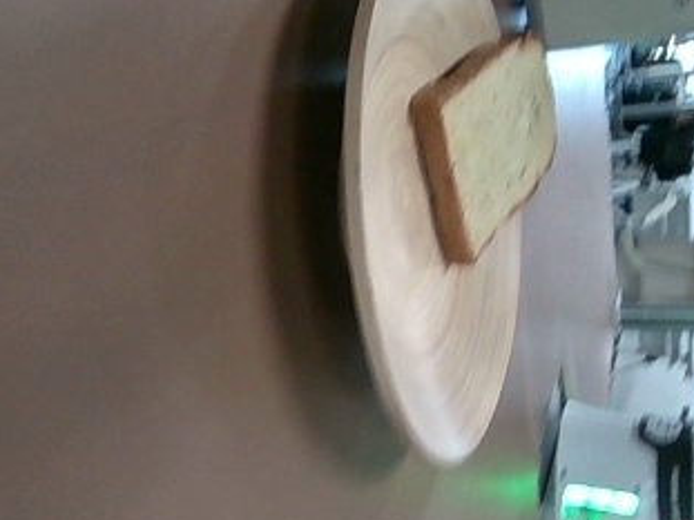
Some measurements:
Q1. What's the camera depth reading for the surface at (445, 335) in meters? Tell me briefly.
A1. 0.540 metres.

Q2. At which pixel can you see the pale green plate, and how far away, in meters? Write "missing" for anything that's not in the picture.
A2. missing

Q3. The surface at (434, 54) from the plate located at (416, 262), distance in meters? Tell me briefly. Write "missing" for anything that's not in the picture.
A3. I'd say 0.125 metres.

